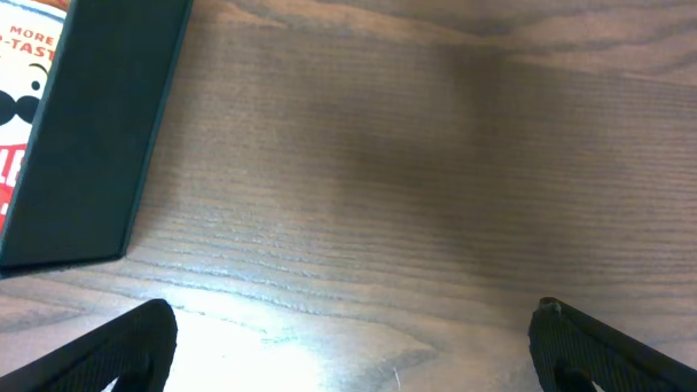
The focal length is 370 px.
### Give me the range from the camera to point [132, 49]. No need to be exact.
About 18 cm.

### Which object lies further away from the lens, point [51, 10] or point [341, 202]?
I'd go with point [341, 202].

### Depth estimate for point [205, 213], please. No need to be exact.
The depth is 21 cm.

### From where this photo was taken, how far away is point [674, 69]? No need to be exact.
24 cm or so.

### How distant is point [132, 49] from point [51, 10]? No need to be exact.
3 cm or so.

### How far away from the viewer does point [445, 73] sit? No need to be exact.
It's about 23 cm away.

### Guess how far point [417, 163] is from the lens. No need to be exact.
22 cm from the camera.

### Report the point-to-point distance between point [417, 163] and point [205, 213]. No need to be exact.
approx 13 cm

